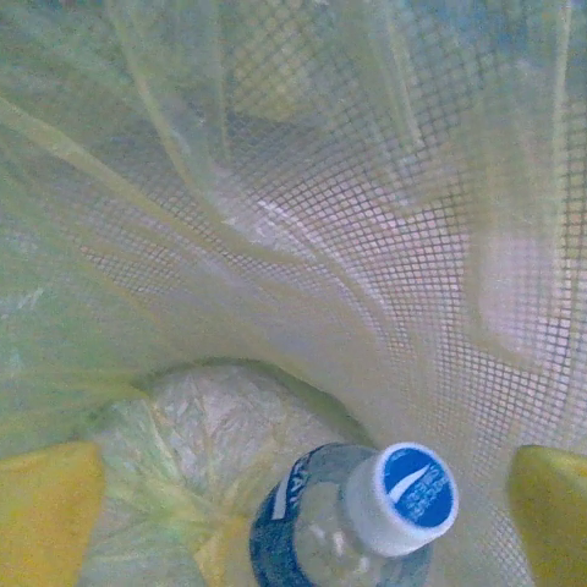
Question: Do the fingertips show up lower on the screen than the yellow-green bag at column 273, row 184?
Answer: Yes.

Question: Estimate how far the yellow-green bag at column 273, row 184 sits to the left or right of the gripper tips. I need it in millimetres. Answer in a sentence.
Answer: The off-center distance of the yellow-green bag at column 273, row 184 from the gripper centerline is 10 mm to the left.

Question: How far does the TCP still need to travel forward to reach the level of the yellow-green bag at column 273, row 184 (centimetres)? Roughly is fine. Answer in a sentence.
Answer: Looking down the gripper's axis, the fingertips are behind the yellow-green bag at column 273, row 184 by 8 cm.

